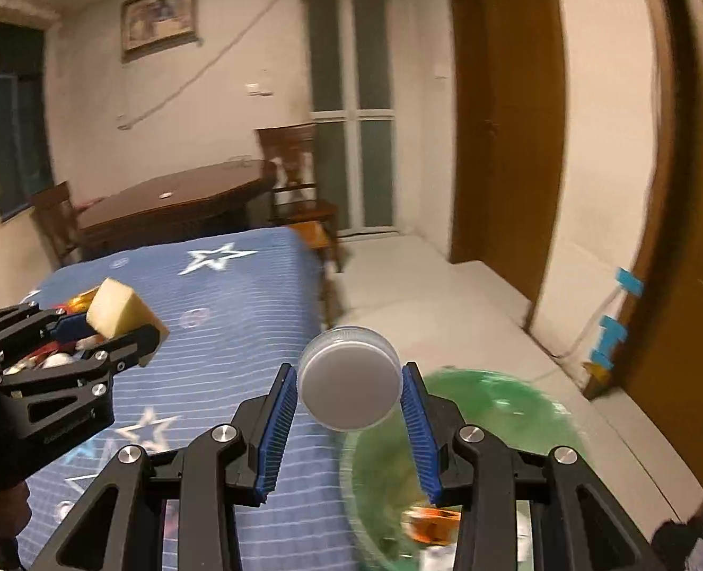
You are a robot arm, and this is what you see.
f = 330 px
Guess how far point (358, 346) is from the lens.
roughly 0.1 m
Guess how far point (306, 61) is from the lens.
roughly 1.9 m
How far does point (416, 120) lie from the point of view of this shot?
roughly 2.3 m
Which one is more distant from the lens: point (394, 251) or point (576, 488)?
point (394, 251)
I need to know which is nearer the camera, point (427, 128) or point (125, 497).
point (125, 497)
